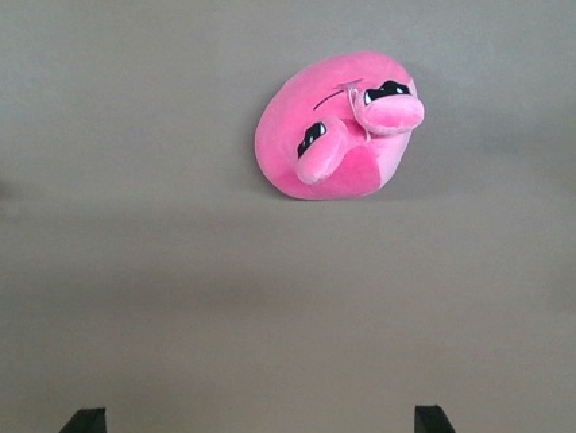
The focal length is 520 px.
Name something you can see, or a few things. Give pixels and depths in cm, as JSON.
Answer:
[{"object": "pink toy", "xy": [336, 126], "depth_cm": 44.8}]

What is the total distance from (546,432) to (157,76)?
2.291 feet

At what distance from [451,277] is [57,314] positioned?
52.2 cm

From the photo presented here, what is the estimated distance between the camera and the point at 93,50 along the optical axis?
25.08 inches

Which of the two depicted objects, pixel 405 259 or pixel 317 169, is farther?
pixel 405 259

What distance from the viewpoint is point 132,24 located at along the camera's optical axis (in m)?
0.63

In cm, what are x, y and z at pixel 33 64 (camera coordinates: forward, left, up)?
(64.2, 31.1, 18.6)

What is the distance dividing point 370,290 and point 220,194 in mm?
229

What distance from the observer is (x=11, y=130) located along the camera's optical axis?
657mm

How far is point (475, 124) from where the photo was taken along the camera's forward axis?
0.64 metres

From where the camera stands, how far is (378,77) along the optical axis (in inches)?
18.99

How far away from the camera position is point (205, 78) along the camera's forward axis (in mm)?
638

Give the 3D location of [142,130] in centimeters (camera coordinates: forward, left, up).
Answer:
(65.2, 18.0, 10.7)

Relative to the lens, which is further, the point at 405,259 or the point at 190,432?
the point at 190,432

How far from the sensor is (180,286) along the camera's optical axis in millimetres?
685

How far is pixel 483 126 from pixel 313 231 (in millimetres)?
246

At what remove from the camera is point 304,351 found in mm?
694

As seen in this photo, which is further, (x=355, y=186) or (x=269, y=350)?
(x=269, y=350)
